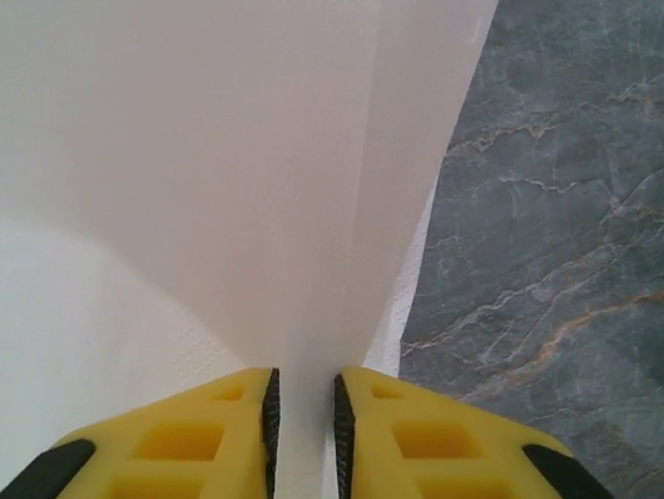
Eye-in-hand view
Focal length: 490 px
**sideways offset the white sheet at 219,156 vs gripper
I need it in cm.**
Left: 2.8 cm

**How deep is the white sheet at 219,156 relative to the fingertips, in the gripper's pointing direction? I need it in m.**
0.081 m

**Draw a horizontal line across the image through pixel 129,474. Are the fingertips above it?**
Yes

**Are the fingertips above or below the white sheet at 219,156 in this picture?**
Below

